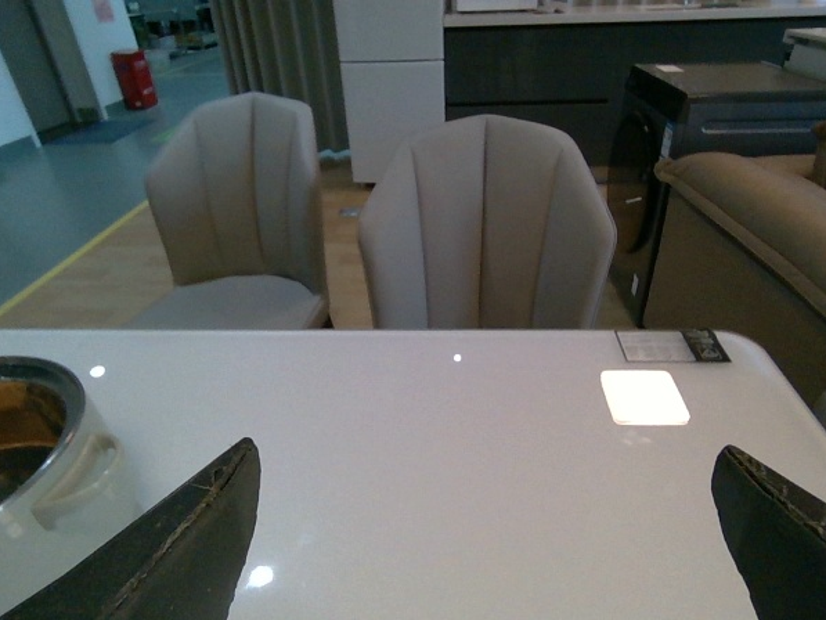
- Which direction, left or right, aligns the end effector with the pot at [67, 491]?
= left
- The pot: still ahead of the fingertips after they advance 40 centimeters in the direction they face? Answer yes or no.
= No
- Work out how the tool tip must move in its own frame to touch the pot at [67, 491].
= Left by 26.2 centimeters; down by 20.5 centimeters; forward by 19.1 centimeters
